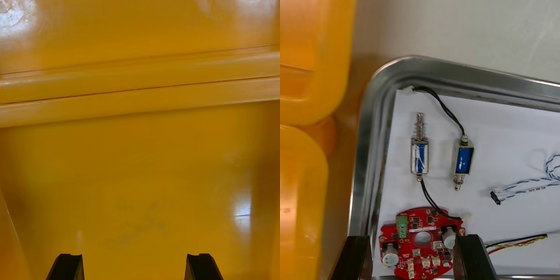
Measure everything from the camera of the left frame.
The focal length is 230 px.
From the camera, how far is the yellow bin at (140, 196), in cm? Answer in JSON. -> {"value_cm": 24.8}
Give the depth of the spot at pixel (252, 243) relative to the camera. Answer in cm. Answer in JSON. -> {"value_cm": 27.2}
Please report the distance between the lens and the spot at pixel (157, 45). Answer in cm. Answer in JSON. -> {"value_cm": 20.3}
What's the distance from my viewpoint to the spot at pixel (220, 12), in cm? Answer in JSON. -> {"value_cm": 19.6}
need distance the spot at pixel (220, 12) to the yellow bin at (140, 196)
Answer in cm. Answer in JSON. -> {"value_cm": 18.8}
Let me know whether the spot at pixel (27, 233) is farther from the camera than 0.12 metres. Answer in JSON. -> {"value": true}
